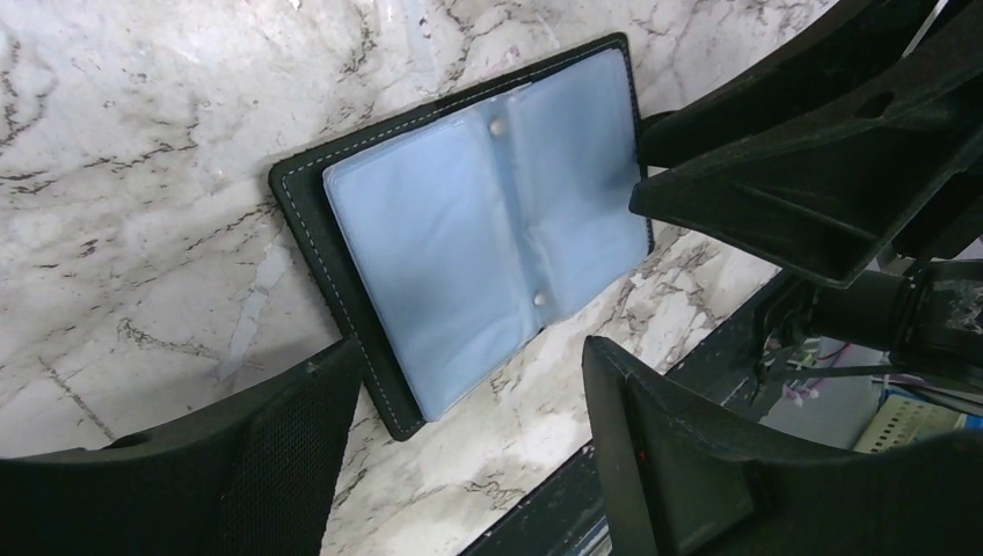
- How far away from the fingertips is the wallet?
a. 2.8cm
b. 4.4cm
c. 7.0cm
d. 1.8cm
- b. 4.4cm
